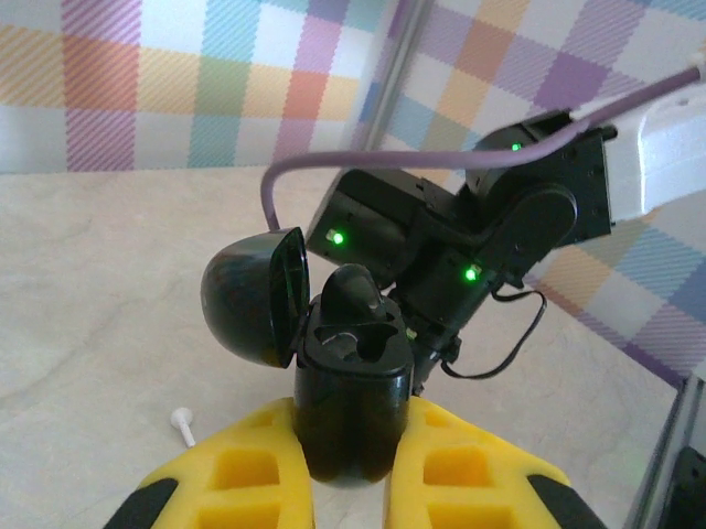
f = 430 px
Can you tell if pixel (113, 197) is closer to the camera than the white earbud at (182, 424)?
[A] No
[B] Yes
[A]
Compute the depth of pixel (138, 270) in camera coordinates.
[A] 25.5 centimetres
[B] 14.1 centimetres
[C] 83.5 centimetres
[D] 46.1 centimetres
[D]
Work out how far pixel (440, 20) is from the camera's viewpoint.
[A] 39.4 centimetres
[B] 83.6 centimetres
[B]
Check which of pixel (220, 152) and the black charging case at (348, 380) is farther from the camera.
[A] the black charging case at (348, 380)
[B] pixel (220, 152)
[B]
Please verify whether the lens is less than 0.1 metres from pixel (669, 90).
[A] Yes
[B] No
[B]
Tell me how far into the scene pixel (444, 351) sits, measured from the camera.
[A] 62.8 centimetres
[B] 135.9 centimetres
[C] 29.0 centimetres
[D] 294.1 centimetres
[C]
